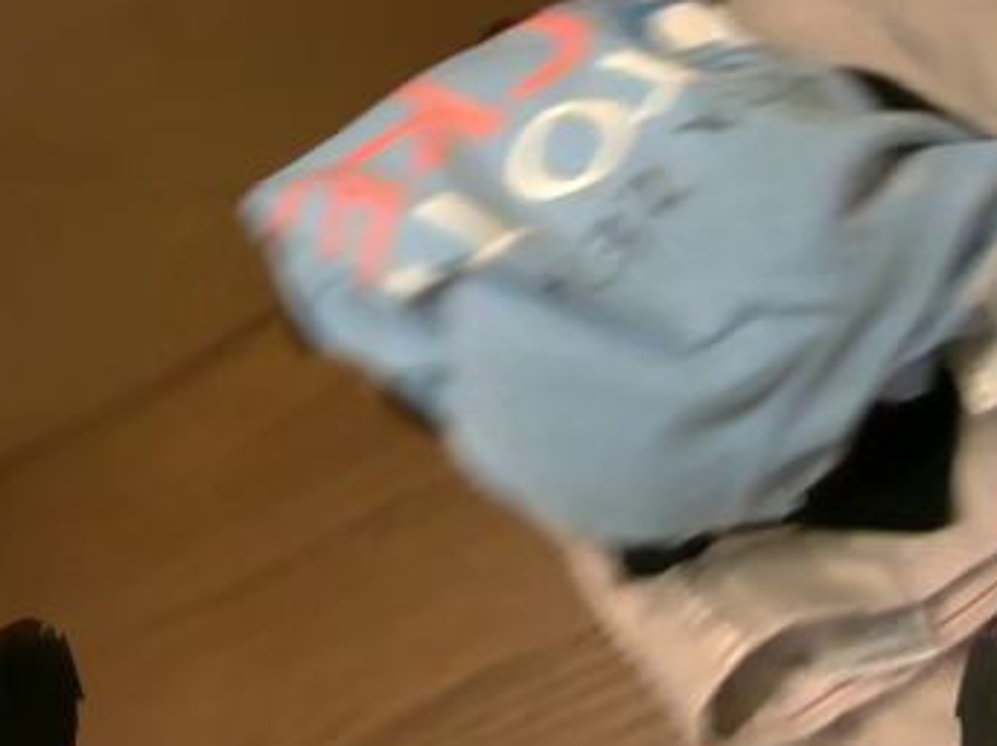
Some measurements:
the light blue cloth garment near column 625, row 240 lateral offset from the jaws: 3 cm right.
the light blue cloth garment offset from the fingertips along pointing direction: 17 cm.
